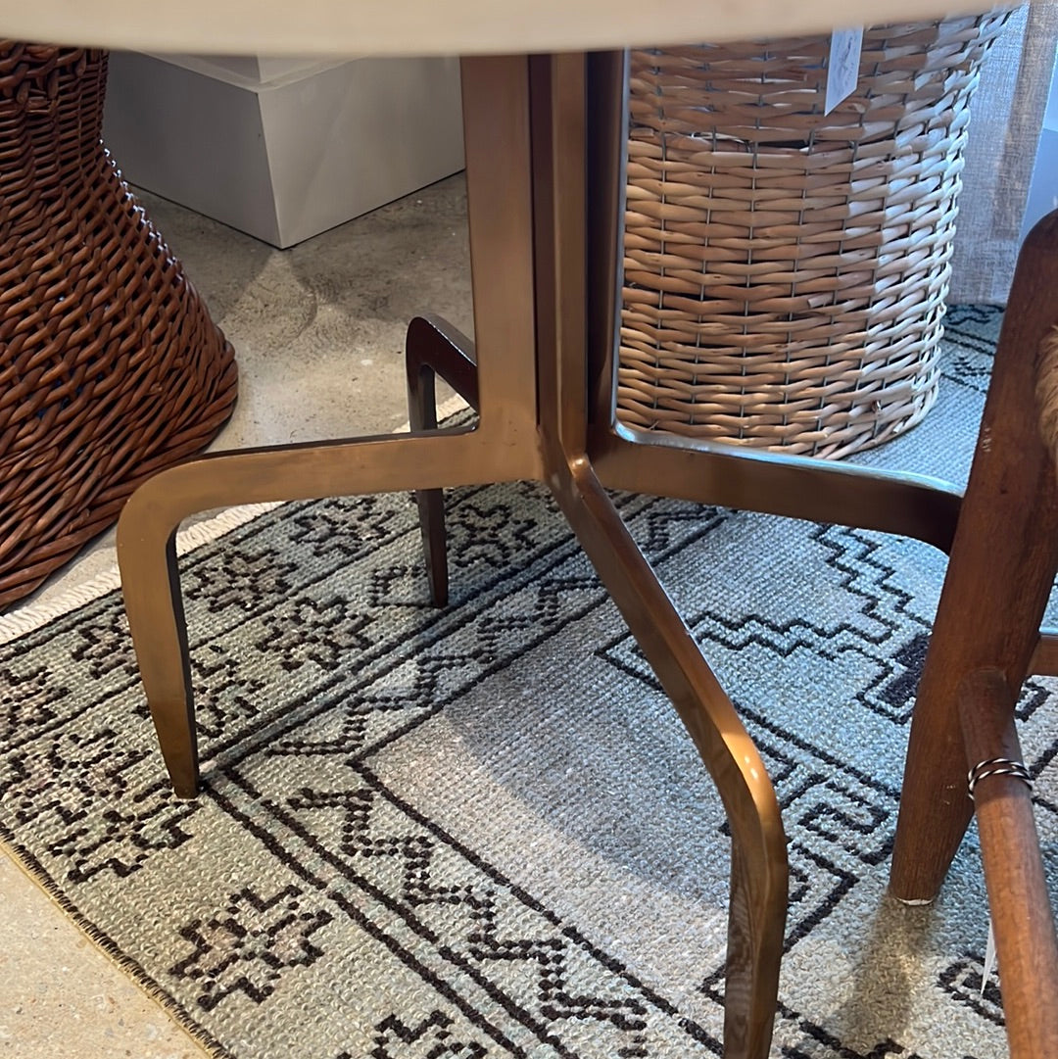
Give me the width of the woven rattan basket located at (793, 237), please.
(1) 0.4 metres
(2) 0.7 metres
(1) 0.4 metres
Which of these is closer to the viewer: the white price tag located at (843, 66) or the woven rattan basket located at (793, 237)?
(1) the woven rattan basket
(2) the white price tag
(2) the white price tag
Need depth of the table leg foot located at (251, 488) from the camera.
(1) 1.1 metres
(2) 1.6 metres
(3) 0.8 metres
(2) 1.6 metres
